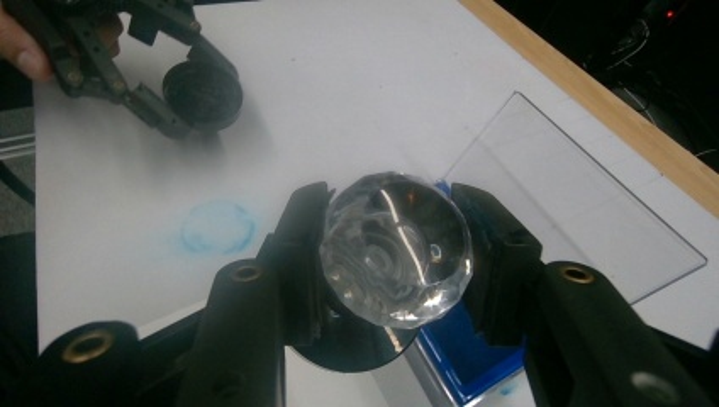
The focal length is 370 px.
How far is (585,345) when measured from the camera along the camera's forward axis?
5.4 cm

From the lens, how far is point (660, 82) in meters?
1.61

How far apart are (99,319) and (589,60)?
6.225 ft

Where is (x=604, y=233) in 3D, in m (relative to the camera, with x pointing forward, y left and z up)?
(0.212, -0.142, -0.017)

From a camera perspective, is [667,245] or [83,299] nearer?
[667,245]

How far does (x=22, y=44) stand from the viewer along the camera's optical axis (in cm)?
21.1

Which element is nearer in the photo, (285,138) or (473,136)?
(285,138)

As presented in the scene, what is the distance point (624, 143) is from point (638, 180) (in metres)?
0.05

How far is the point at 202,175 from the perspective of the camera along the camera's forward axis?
0.28 metres

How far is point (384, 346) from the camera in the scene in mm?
101

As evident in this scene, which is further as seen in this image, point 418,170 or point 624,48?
point 624,48

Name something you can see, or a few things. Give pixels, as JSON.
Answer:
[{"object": "clear faceted stamp knob", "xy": [394, 248]}]

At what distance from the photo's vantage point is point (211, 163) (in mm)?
285

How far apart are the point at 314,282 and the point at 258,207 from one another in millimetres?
198

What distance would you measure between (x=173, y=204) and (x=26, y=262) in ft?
0.58

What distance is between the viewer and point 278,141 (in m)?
0.31

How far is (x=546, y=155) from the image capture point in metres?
0.23

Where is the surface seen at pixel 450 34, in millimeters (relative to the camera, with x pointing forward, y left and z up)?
(454, -113, 208)
